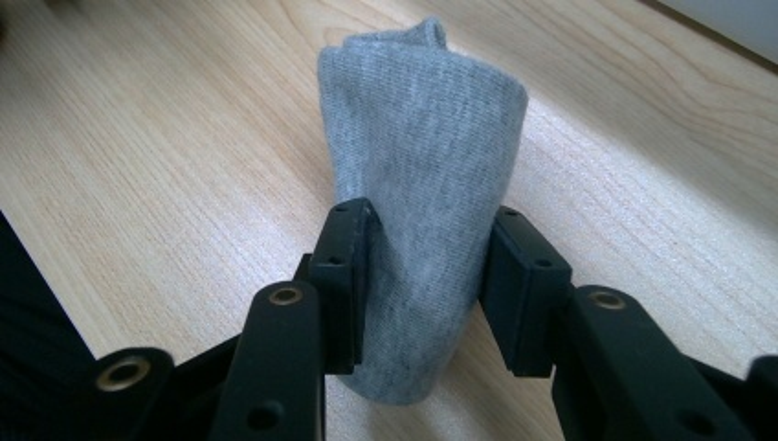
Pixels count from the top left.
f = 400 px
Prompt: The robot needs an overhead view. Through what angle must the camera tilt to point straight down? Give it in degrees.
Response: 16

